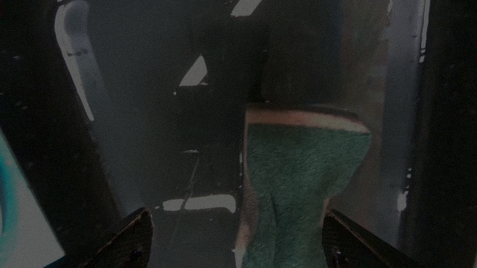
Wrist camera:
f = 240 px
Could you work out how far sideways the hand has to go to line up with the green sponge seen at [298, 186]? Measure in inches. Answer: 1.1 inches to the right
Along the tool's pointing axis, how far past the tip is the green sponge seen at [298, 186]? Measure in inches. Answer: About 0.7 inches
